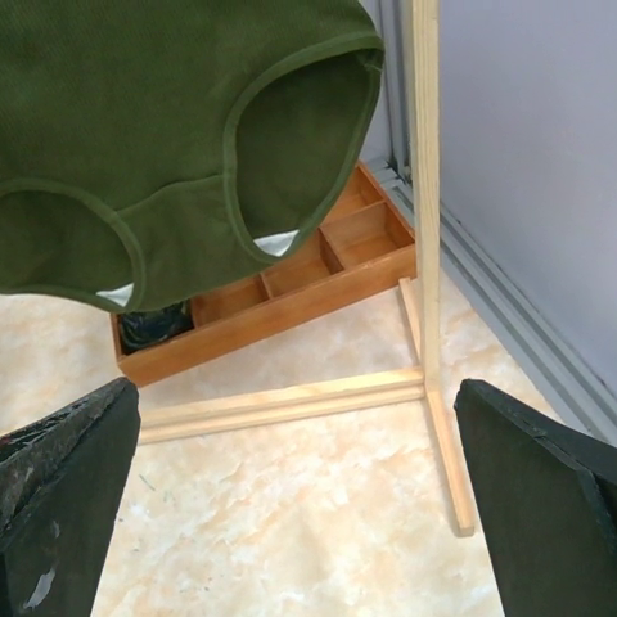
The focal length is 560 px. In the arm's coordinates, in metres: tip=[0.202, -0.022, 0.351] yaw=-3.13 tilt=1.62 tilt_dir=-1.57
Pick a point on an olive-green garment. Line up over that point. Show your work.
Olive-green garment: pixel (82, 140)
Where the gripper would land: below the image
Gap right in the image ≈ -0.112 m
Gap up in the image ≈ 0.162 m
Image right, in the arm's axes = (cos(yaw), sin(yaw)) = (cos(-3.13), sin(-3.13)) = (-1.000, -0.012)
Image up, in the arm's axes = (-sin(yaw), cos(yaw)) = (0.012, -1.000)
Move = gap right * image right + gap up * image up = -0.112 * (-1.000, -0.012) + 0.162 * (0.012, -1.000) = (0.114, -0.161) m
New position = tip + move = (0.202, -0.022) + (0.114, -0.161) = (0.316, -0.183) m
Length of the move = sqrt(0.114^2 + (-0.161)^2) = 0.197 m
Already lined up (within 0.02 m)? 0.197 >= 0.02, so no
